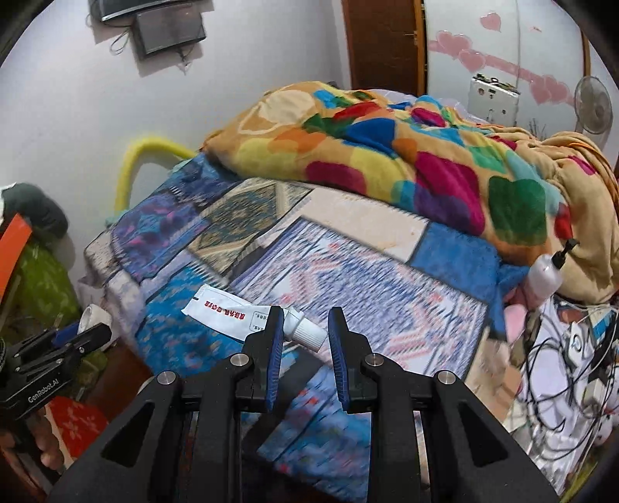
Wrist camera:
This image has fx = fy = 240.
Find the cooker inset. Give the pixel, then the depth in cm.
This photo doesn't show any cooker inset.

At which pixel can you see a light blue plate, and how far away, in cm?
The camera can't see the light blue plate from here.

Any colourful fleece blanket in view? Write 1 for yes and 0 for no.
1

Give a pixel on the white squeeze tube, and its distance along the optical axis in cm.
[232, 312], 14 cm

